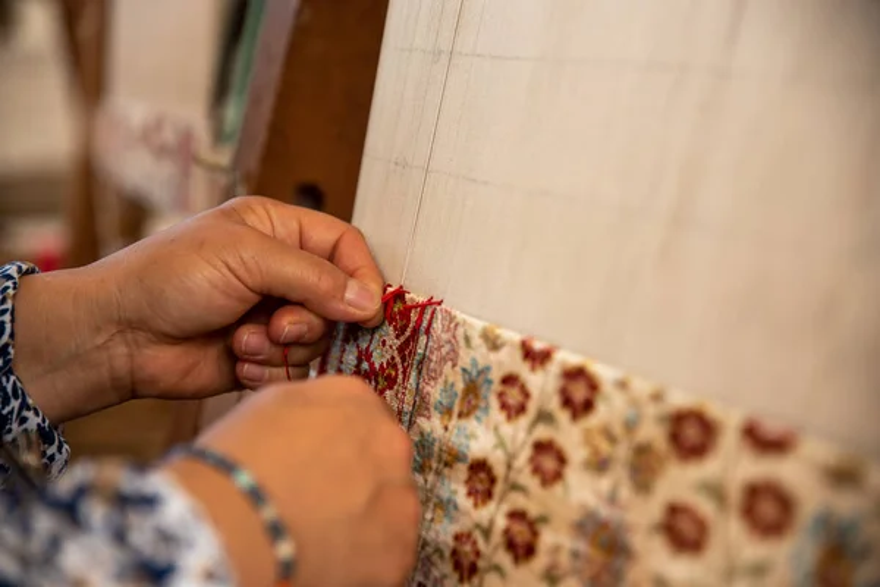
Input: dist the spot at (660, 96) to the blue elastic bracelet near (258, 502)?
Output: Roughly 213 millimeters.
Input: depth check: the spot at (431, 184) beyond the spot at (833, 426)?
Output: Yes.
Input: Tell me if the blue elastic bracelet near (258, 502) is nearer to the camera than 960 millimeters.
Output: Yes.
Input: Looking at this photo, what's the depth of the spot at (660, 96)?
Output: Roughly 448 millimeters.
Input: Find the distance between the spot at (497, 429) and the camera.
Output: Roughly 482 millimeters.
